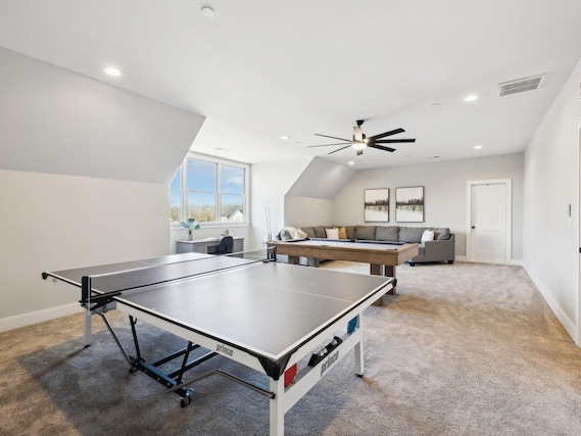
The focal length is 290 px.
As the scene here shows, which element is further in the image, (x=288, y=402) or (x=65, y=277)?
(x=65, y=277)

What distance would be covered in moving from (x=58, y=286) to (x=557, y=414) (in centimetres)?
483

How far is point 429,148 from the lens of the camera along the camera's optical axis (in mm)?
6016

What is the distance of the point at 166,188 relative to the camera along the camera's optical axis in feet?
15.3

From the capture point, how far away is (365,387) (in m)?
2.02

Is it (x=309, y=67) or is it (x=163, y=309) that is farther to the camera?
(x=309, y=67)

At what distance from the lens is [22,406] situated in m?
1.91

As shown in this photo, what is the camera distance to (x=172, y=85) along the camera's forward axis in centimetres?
316

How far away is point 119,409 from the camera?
184 centimetres

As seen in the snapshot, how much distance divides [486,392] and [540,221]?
354 cm

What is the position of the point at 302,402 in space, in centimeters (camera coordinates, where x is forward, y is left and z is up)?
(186, -8, -121)

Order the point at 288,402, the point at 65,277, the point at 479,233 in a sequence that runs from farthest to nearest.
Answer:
the point at 479,233 → the point at 65,277 → the point at 288,402

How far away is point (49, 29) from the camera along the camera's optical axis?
7.39 ft

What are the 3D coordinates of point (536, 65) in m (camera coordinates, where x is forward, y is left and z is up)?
(2.66, -2.38, 1.47)

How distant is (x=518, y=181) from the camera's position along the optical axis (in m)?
6.49

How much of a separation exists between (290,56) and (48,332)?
12.2 ft

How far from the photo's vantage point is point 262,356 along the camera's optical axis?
1.03 metres

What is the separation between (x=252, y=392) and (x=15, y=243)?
3180 mm

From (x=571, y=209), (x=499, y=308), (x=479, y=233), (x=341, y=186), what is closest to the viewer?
(x=571, y=209)

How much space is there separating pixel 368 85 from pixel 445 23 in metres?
1.08

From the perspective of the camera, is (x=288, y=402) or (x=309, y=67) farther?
(x=309, y=67)

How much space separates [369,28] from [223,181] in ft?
18.4

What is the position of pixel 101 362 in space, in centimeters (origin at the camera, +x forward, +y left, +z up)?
(243, 156, -120)
